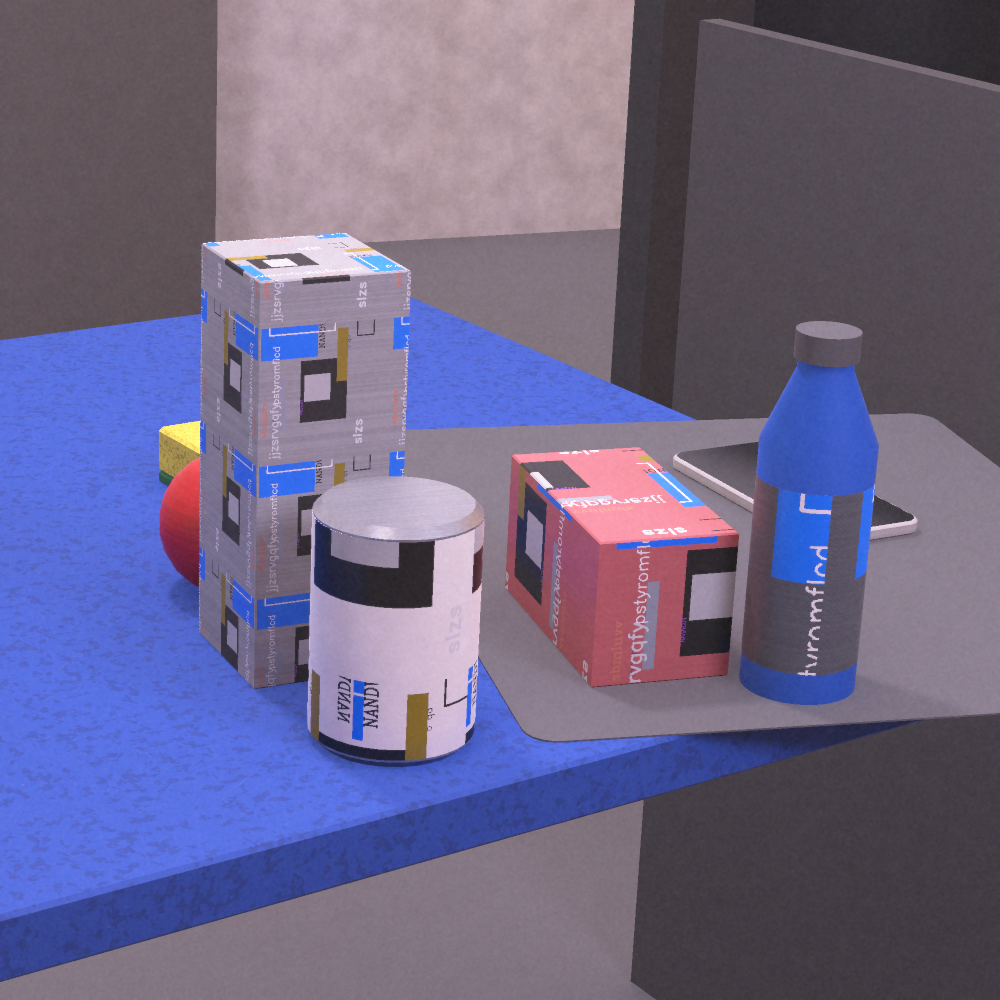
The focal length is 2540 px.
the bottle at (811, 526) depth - 3.8 feet.
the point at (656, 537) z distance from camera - 3.8 feet.
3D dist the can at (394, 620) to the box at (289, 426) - 0.4 feet.
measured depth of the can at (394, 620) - 3.5 feet.
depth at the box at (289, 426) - 3.7 feet.
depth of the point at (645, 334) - 10.5 feet.
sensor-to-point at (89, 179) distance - 12.8 feet.
